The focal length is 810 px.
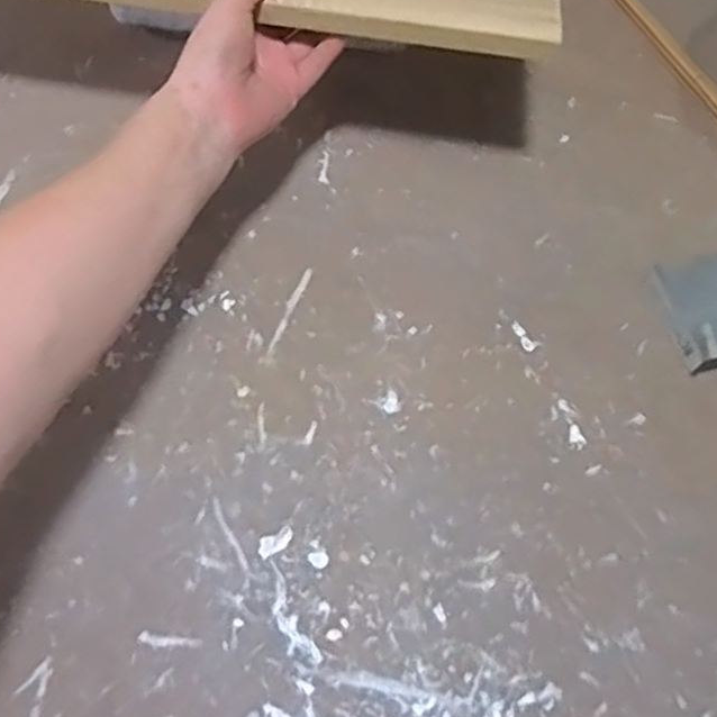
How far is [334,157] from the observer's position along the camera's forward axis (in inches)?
22.59

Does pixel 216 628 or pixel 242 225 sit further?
pixel 242 225

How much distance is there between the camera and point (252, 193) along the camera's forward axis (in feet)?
1.816

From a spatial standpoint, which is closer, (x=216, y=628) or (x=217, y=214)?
(x=216, y=628)

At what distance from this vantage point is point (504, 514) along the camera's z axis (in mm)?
479

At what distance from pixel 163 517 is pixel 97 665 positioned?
76mm

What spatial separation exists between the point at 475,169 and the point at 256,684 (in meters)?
0.359

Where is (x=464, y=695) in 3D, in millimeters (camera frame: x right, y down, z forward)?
(52, 164, 441)

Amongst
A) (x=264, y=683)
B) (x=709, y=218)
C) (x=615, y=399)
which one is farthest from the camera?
(x=709, y=218)

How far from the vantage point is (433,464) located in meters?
0.488

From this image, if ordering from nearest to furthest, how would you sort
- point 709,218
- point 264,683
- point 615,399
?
1. point 264,683
2. point 615,399
3. point 709,218

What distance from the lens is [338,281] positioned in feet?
1.742

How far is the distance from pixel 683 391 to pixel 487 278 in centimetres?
13.9

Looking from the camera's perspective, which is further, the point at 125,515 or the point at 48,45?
the point at 48,45

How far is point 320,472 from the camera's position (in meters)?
0.480

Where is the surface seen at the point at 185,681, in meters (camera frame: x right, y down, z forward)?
(-0.086, 0.156, 0.432)

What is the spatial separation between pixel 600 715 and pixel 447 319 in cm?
22.6

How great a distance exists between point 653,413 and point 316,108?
12.20 inches

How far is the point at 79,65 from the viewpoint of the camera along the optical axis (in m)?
0.587

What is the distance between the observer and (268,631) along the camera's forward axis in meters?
0.444

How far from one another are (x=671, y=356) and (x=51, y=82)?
48.2 cm

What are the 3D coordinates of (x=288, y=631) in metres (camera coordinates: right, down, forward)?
(-0.037, 0.136, 0.445)

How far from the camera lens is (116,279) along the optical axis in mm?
356
